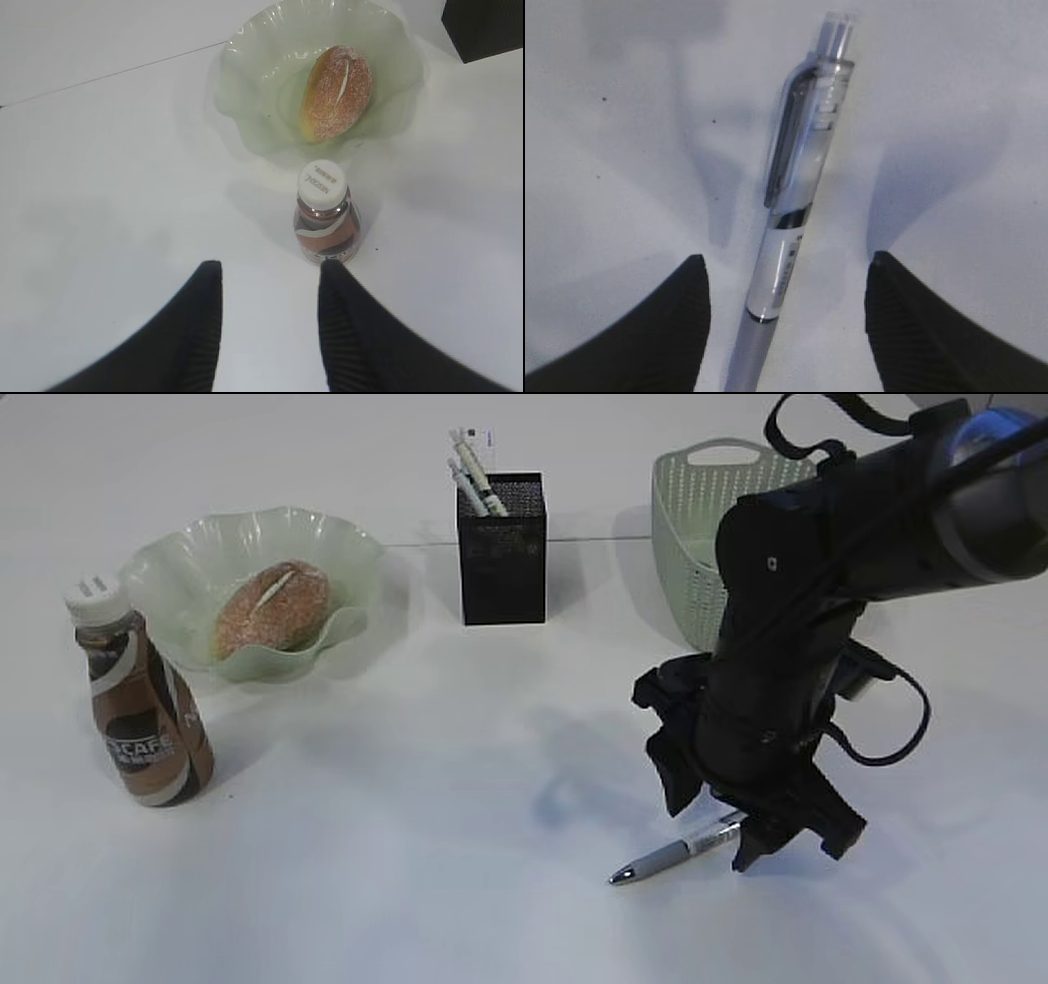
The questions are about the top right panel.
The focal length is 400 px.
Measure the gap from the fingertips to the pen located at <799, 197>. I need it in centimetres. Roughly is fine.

approximately 2 cm

